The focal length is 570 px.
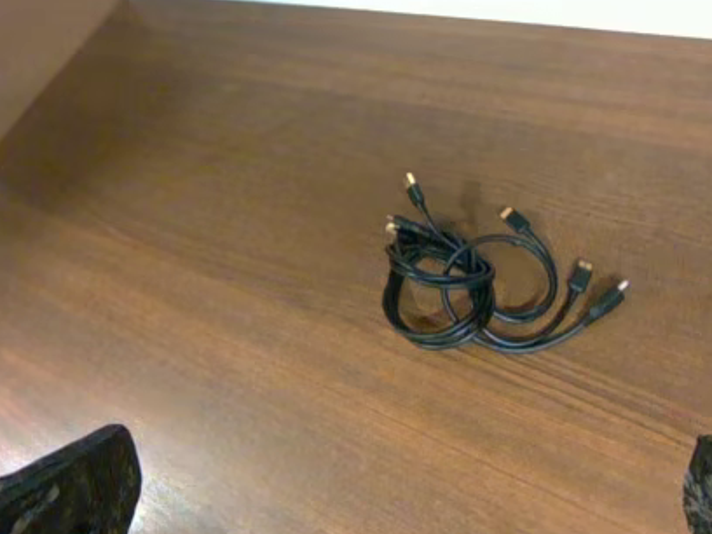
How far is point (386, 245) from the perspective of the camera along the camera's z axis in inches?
22.92

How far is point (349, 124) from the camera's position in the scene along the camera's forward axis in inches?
26.93

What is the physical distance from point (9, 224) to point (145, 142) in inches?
8.64

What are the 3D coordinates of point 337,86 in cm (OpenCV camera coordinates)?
(-2.2, -23.1, 72.5)

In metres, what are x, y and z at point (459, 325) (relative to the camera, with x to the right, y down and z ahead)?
(0.090, 0.050, 0.481)

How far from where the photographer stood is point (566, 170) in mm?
544

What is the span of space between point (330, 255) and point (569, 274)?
24.4cm

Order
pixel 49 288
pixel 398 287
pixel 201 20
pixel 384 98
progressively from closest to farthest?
pixel 398 287 < pixel 384 98 < pixel 49 288 < pixel 201 20

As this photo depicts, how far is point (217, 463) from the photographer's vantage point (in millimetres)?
539

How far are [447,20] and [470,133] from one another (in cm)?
19.7

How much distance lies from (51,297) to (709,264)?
722 mm

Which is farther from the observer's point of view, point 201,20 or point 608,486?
point 201,20

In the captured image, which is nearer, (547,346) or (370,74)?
(547,346)

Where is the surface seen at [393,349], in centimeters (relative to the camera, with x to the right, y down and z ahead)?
(3.6, 7.6, 52.5)

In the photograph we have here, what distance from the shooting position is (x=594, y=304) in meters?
0.466

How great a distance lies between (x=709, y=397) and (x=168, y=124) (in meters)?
0.728

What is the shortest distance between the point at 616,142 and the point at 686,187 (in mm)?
83

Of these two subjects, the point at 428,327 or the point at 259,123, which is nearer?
the point at 428,327

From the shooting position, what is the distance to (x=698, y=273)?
17.71 inches

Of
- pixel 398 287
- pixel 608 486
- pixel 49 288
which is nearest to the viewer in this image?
pixel 608 486

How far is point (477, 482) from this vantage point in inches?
17.49

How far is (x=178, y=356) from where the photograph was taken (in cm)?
61.3

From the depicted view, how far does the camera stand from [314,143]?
68.9cm
